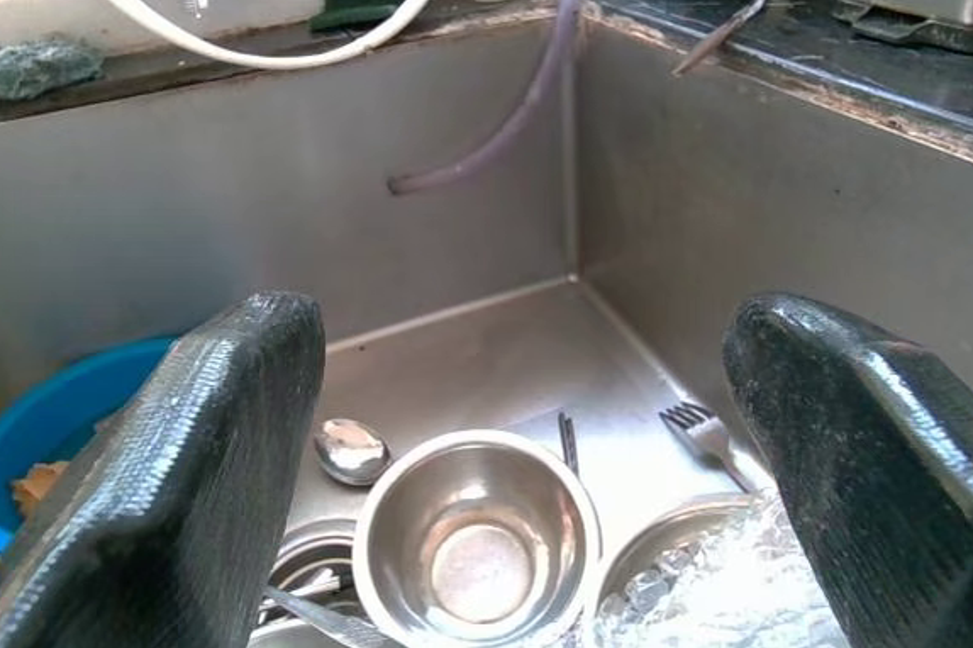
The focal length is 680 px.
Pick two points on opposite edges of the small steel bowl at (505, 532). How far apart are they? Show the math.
Physical span: about 12.6 cm
Endpoints: (361, 597), (587, 496)
Span in pixels = sqrt((587 - 361)^2 + (597 - 496)^2) = 248 px
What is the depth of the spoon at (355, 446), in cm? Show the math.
Physical span: about 3.9 cm
Endpoints: (328, 474), (372, 429)
Span in pixels = sqrt((372 - 328)^2 + (474 - 429)^2) = 63 px
Distance = focal length * physical span / span in pixels = 680 * 3.9 / 63 = 42.1 cm
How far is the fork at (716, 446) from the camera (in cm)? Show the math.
Physical span: about 7.0 cm
Endpoints: (676, 406), (759, 489)
Span in pixels = sqrt((759 - 676)^2 + (489 - 406)^2) = 117 px
Distance = focal length * physical span / span in pixels = 680 * 7.0 / 117 = 40.7 cm
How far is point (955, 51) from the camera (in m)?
0.293
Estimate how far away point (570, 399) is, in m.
0.472
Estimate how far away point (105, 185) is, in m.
0.426
